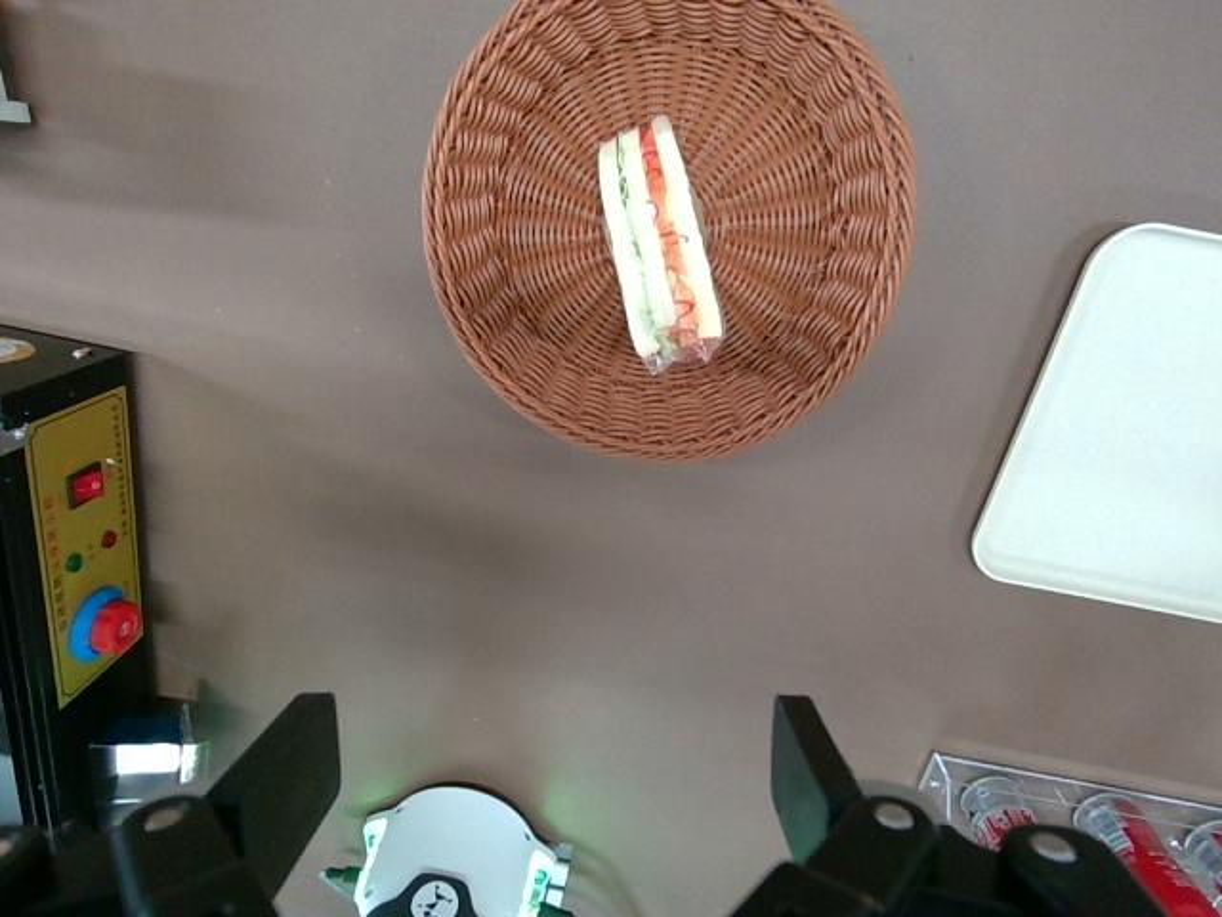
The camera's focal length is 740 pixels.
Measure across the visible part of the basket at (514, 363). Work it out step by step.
Physical size ~ 29.4 cm
Edge pixels: (424, 230), (911, 230)
Size in pixels = 911 - 424 = 487 px
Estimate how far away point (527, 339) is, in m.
0.515
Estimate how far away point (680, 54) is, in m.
0.450
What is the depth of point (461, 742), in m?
0.687
